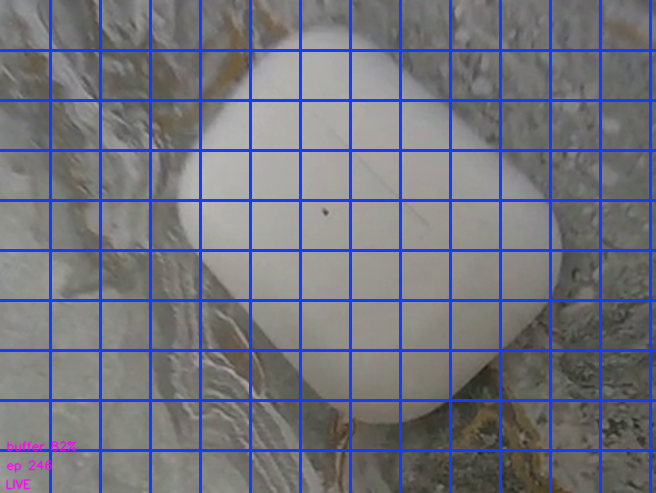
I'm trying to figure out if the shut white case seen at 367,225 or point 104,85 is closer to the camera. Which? shut white case seen at 367,225
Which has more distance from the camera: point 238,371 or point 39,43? point 39,43
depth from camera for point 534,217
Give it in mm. 104
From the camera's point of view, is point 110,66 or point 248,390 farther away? point 110,66
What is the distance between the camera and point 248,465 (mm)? 132
